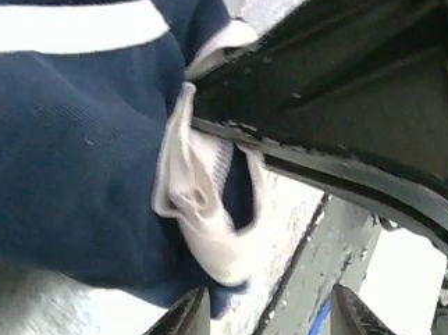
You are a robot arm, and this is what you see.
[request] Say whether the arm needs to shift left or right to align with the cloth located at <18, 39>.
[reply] Left.
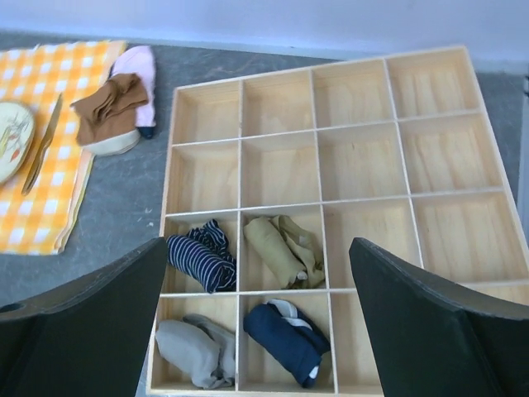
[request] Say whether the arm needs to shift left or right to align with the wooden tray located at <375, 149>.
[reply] Right.
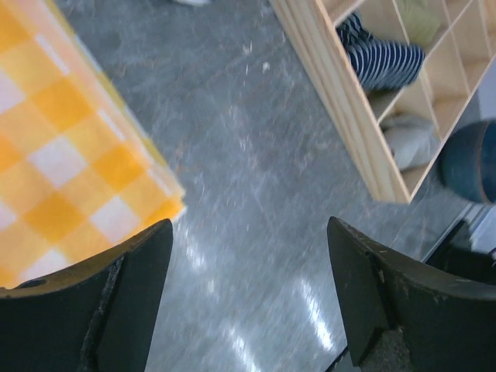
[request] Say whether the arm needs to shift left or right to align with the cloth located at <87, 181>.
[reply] Left.
